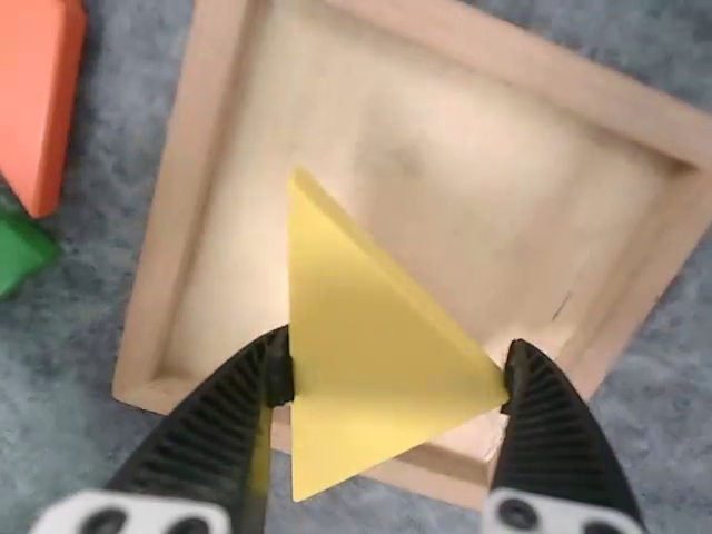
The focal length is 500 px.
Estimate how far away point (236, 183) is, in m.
0.12
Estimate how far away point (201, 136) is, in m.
0.11
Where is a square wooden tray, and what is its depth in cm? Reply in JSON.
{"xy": [535, 184], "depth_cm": 12.1}
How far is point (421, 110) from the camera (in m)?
0.12
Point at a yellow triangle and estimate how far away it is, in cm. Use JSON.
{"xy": [389, 375], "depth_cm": 11.1}
